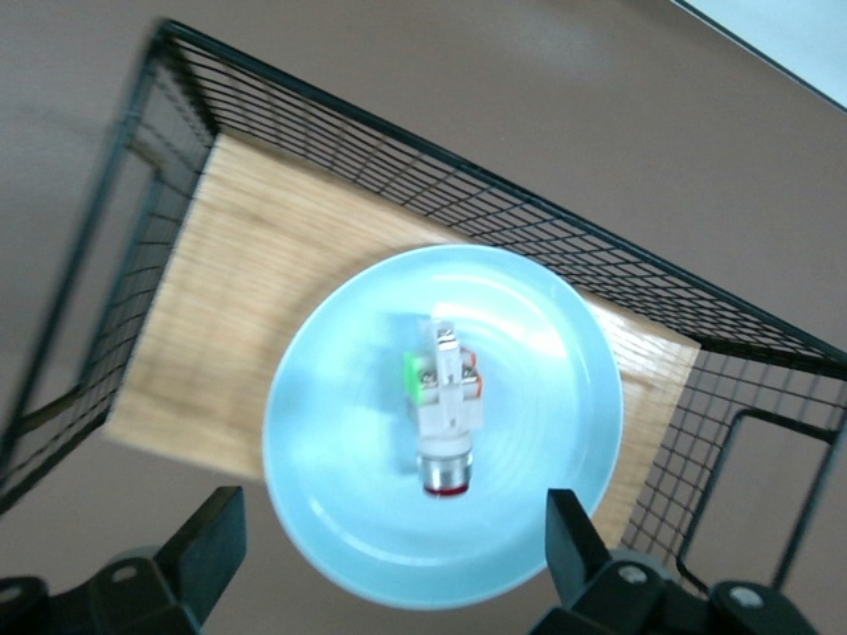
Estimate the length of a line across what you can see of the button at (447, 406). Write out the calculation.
Physical size ≈ 8.3 cm
Opposite edges: (433, 319), (462, 492)
Size in the image = √((462 - 433)² + (492 - 319)²) = 175 px
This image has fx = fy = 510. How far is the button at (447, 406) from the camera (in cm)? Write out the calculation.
Distance from the camera = focal length × physical size / size in the image = 510 × 8.3 / 175 = 24.2 cm
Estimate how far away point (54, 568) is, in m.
0.380
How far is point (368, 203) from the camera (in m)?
0.247
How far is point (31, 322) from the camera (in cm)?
36.0
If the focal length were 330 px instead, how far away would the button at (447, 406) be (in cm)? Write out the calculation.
Distance from the camera = focal length × physical size / size in the image = 330 × 8.3 / 175 = 15.7 cm
